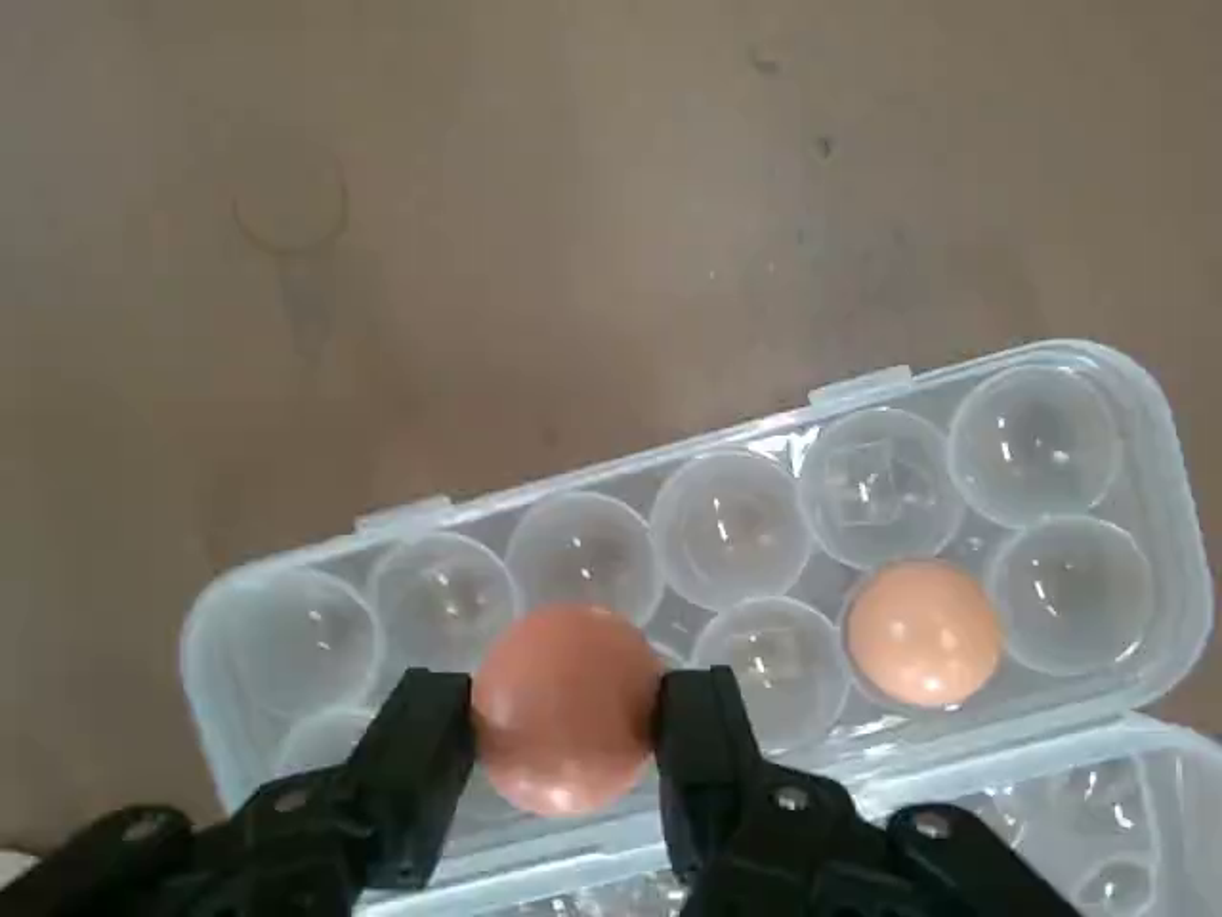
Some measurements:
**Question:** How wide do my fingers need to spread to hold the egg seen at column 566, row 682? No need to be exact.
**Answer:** About 3 centimeters.

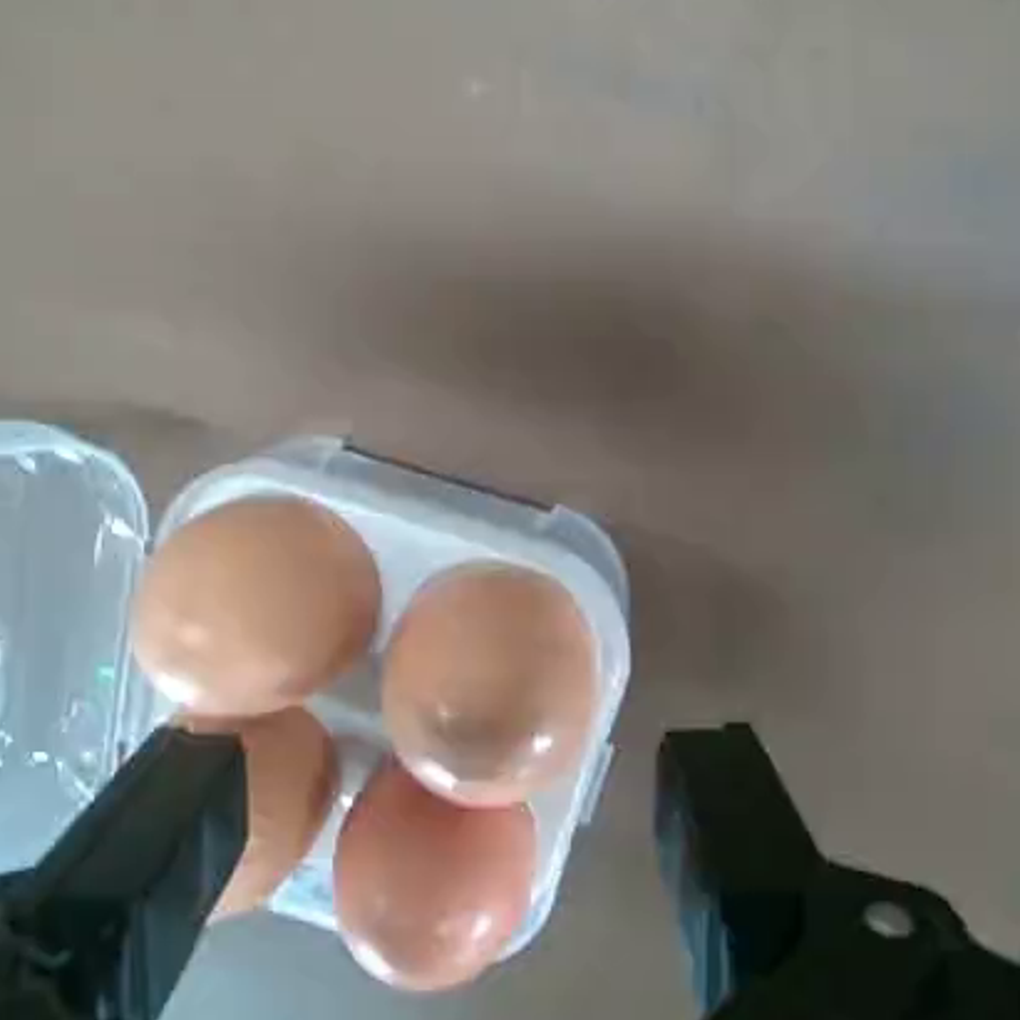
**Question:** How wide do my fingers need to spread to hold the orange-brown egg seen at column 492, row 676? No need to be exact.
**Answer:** About 4 centimeters.

